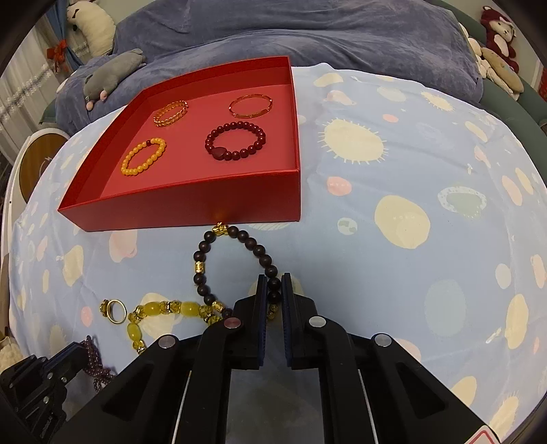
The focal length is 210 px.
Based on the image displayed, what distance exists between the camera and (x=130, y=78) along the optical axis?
0.672 meters

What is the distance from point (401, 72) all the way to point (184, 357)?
0.957 meters

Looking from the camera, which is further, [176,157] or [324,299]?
[176,157]

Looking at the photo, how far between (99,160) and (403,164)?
1.119ft

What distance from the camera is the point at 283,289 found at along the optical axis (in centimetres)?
10.5

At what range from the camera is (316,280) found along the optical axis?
4.98 inches

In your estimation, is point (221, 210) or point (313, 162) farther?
point (313, 162)

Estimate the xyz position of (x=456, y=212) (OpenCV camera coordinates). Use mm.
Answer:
(158, -15, 134)

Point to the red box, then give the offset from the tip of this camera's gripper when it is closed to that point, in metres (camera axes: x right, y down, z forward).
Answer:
[191,205], offset (-0.054, -0.052, -0.001)

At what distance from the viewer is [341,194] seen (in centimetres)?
15.4

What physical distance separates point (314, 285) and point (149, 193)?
0.388 feet

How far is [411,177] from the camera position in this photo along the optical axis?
0.511ft

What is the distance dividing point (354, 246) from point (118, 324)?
19.0 centimetres

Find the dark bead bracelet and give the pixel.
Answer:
(219, 263)

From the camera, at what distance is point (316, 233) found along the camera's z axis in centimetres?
14.2

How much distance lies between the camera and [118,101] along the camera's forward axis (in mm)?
654

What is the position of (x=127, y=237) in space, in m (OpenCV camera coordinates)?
(-0.134, 0.007, 0.160)

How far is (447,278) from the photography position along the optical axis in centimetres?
11.1
